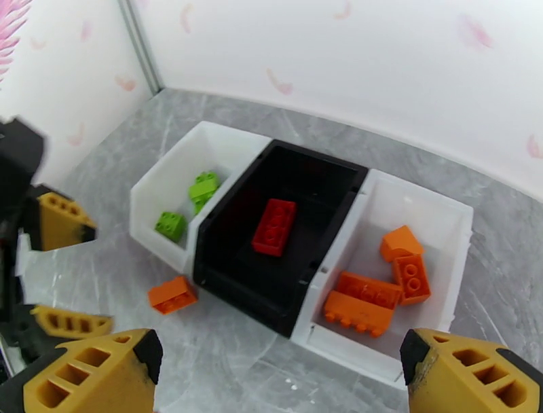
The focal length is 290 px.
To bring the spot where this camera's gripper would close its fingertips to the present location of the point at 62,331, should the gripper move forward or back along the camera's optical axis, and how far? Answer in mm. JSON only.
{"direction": "forward", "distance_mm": 23}

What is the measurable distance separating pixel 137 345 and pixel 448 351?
9.7 centimetres

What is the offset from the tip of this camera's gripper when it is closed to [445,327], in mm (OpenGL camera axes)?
(127, -44, -87)

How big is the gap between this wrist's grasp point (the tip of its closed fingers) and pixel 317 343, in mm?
155

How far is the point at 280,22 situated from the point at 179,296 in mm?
437

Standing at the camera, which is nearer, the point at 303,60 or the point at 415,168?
the point at 415,168

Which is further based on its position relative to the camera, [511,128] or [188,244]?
[511,128]

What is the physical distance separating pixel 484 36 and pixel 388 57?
16.0 centimetres

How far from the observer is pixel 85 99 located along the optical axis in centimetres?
53.9

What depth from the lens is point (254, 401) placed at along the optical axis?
0.748ft

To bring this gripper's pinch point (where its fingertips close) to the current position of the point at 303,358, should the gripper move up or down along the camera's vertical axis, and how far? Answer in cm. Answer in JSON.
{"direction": "down", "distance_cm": 10.0}

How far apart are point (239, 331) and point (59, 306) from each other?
29.7 cm

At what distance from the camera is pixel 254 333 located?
0.899 feet

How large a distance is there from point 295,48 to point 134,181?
360mm

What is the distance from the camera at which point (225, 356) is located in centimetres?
26.1

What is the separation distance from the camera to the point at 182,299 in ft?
0.94

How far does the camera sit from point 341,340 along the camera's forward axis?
0.713 ft

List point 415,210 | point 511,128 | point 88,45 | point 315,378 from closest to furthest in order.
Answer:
point 315,378 → point 415,210 → point 511,128 → point 88,45

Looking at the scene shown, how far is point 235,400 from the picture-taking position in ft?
0.76

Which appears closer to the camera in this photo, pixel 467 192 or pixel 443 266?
pixel 443 266

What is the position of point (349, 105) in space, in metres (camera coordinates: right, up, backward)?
(0.122, 0.175, -0.458)

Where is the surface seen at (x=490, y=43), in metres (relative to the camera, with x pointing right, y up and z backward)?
(0.281, 0.218, -0.239)

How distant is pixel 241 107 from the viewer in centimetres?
53.3

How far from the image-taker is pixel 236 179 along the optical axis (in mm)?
300

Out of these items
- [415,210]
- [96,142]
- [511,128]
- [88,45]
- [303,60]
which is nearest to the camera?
[415,210]

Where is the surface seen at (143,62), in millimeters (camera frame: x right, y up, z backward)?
(-366, 390, -624)

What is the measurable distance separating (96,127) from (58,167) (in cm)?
14.8
